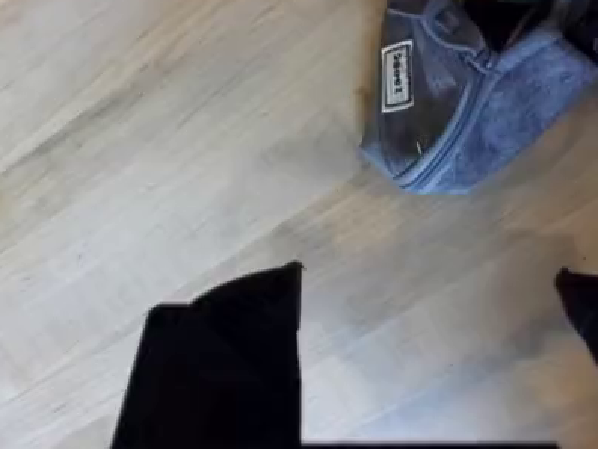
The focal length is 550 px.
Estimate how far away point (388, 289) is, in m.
0.362
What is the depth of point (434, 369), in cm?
36.3
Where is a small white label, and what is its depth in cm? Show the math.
Pixel: (396, 77)
Endpoints: (397, 43), (397, 111)
Apparent span = 111 − 43 = 68 px
Physical span ≈ 3.7 cm
Depth = focal length × physical span / apparent span = 550 × 3.7 / 68 = 29.9 cm
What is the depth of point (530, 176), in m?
0.343
